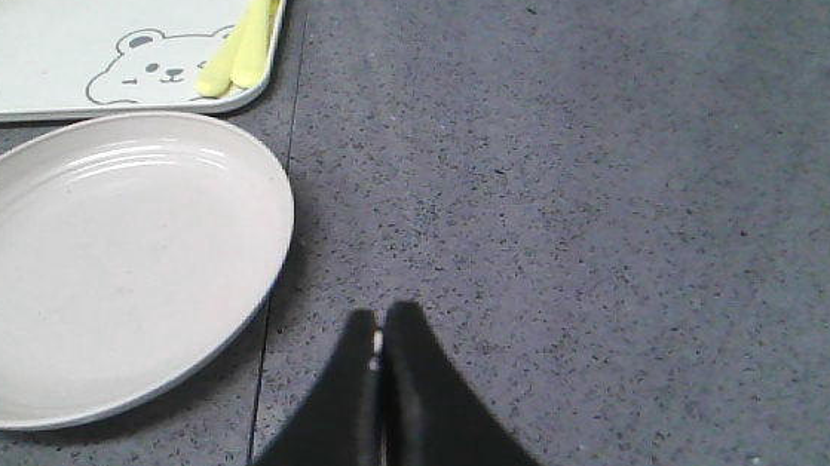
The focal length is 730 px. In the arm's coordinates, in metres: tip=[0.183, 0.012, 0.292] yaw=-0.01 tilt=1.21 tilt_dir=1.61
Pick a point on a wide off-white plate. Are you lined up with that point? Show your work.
Wide off-white plate: pixel (89, 264)
Spot straight below the gripper: below the picture
Gap right in the picture: about -0.179 m
Gap up in the picture: about 0.186 m
Picture right, in the arm's axes = (cos(yaw), sin(yaw)) = (cos(-0.01), sin(-0.01)) = (1.000, -0.010)
Picture up, in the arm's axes = (-sin(yaw), cos(yaw)) = (0.010, 1.000)
Move = gap right * picture right + gap up * picture up = -0.179 * (1.000, -0.010) + 0.186 * (0.010, 1.000) = (-0.177, 0.188) m
Target = tip + move = (0.183, 0.012) + (-0.177, 0.188) = (0.006, 0.200) m
Length of the move = sqrt((-0.177)^2 + 0.188^2) = 0.258 m
Lined up (within 0.02 m)? 0.258 >= 0.02, so no
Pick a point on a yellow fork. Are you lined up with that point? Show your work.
Yellow fork: pixel (245, 39)
Spot straight below the gripper: below the picture
Gap right in the picture: about -0.120 m
Gap up in the picture: about 0.379 m
Picture right, in the arm's axes = (cos(yaw), sin(yaw)) = (cos(-0.01), sin(-0.01)) = (1.000, -0.010)
Picture up, in the arm's axes = (-sin(yaw), cos(yaw)) = (0.010, 1.000)
Move = gap right * picture right + gap up * picture up = -0.120 * (1.000, -0.010) + 0.379 * (0.010, 1.000) = (-0.116, 0.380) m
Target = tip + move = (0.183, 0.012) + (-0.116, 0.380) = (0.067, 0.392) m
Length of the move = sqrt((-0.116)^2 + 0.380^2) = 0.397 m
Lined up (within 0.02 m)? 0.397 >= 0.02, so no
